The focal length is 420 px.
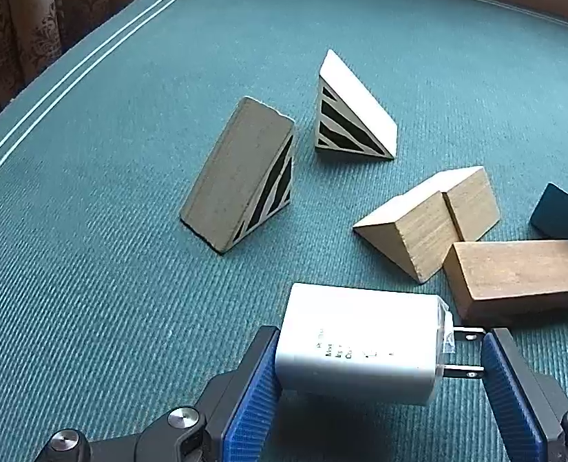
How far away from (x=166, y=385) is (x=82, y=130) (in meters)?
0.16

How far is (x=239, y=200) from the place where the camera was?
163mm

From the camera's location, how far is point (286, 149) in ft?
0.53

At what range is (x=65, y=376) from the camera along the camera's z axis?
13.1 centimetres

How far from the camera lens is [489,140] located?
0.22 metres

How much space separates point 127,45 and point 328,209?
22.9 cm

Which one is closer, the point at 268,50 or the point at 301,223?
the point at 301,223

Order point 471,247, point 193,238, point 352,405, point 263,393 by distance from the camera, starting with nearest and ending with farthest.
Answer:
point 263,393 → point 352,405 → point 471,247 → point 193,238

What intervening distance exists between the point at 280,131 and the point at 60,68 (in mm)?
226

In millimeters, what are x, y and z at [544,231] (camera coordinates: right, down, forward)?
(121, 1, 171)

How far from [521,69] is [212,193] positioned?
27.3cm

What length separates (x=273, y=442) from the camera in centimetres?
11.9

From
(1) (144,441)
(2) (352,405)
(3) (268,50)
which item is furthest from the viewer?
(3) (268,50)

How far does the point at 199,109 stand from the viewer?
0.769ft

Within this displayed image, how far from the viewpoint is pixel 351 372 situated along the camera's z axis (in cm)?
10.2

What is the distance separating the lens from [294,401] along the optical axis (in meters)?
0.13

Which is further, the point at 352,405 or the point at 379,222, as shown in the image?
the point at 379,222

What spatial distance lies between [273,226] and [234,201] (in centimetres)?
2.2

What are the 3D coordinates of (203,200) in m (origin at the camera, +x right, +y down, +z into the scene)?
(-0.033, -0.012, 0.172)

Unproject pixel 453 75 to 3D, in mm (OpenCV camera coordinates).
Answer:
(117, -113, 271)

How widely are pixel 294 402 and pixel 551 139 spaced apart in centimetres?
22.1

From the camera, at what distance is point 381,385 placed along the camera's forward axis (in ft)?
0.33

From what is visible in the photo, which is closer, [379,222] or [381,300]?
[381,300]
